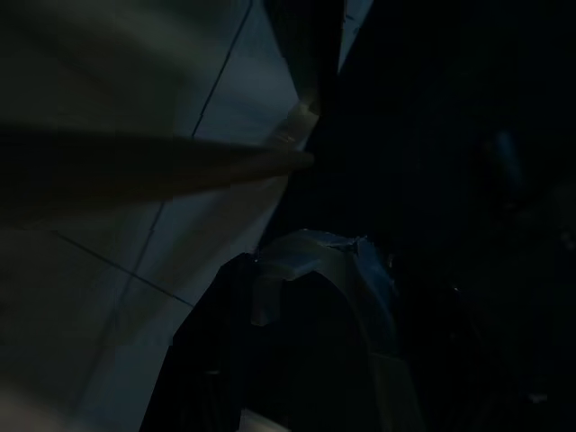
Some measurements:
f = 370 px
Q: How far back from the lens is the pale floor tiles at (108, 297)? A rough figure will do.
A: 82 cm.
